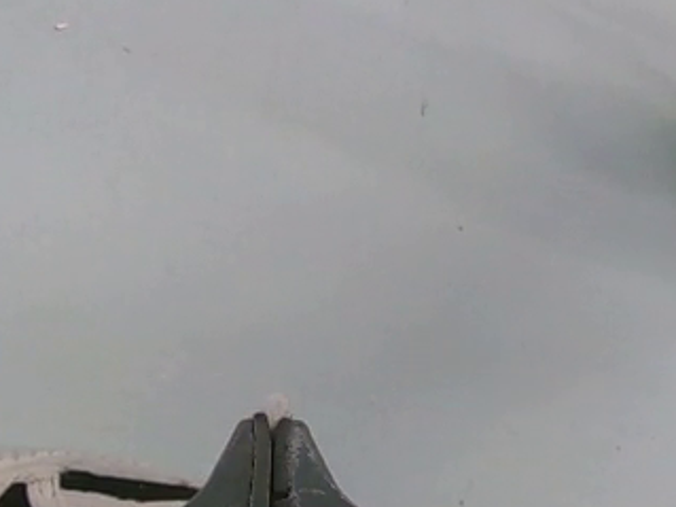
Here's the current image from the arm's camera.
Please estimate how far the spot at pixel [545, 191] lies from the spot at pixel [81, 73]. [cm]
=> 20.1
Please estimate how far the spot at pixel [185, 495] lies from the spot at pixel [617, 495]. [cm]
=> 19.2
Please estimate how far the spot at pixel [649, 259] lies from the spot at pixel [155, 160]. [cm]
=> 22.9
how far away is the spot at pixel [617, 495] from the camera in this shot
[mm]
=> 321
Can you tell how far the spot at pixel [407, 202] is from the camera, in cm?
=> 33.3
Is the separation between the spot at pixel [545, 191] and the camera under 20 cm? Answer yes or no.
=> No
